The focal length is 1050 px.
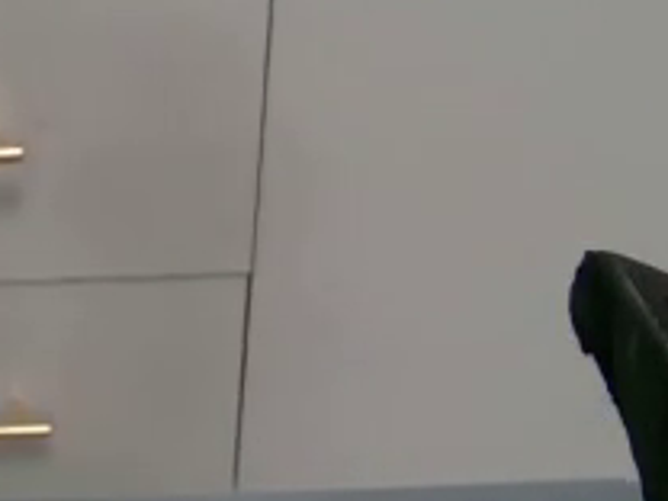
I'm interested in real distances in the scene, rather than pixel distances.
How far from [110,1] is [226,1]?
2.27 inches

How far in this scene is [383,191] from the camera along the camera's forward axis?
63.5cm

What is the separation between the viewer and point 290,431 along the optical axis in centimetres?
76.5

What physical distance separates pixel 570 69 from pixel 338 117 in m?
0.124

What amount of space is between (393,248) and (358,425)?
171mm

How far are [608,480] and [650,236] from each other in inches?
10.96

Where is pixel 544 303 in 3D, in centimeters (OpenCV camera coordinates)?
(13.1, 3.6, 72.6)

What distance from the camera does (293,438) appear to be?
30.41 inches

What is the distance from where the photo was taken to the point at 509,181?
25.55 inches

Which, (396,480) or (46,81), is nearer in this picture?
(46,81)

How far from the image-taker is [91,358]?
0.675 meters

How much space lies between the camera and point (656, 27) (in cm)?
60.1

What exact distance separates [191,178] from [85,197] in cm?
6.1

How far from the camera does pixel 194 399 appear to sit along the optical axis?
72.2 cm

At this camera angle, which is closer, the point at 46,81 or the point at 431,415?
the point at 46,81

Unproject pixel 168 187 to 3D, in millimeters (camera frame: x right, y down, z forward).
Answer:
(-95, -35, 598)

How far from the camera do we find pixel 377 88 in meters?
0.586

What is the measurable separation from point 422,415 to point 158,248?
0.258 m

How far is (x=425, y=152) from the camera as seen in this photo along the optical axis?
0.621 metres

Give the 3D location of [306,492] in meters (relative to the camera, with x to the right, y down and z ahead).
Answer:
(-0.024, 0.196, 0.853)
